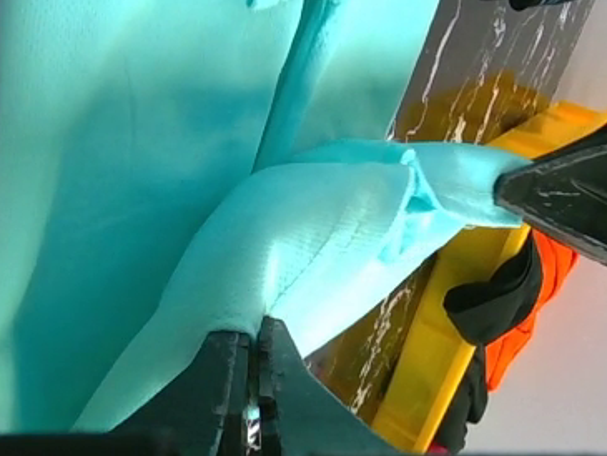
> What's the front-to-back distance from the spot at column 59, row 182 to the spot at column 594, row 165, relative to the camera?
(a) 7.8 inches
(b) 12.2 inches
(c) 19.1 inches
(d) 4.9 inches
(d) 4.9 inches
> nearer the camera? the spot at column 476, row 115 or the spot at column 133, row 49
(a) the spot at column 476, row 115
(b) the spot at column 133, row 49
(b) the spot at column 133, row 49
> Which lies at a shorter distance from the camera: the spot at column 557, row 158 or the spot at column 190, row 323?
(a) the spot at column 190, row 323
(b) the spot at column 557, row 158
(a) the spot at column 190, row 323
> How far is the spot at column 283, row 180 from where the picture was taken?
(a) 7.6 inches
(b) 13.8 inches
(a) 7.6 inches
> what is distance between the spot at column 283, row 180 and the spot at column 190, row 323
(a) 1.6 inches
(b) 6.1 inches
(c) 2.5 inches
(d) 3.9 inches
(c) 2.5 inches
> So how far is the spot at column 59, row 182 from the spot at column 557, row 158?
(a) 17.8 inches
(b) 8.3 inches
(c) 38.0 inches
(b) 8.3 inches
